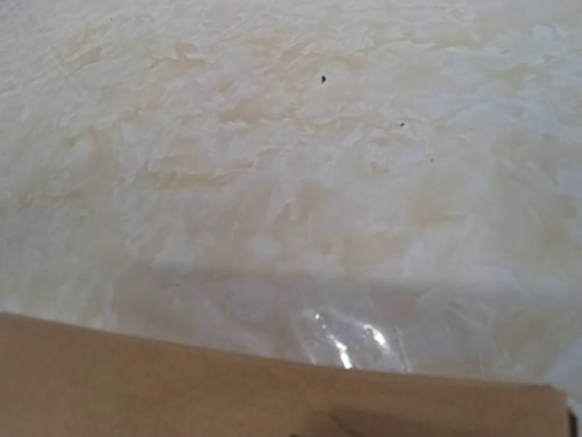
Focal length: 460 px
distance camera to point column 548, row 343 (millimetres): 174
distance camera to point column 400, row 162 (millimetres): 241
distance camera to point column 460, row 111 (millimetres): 247
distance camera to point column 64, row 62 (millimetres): 413
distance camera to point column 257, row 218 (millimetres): 249
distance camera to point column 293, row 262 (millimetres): 230
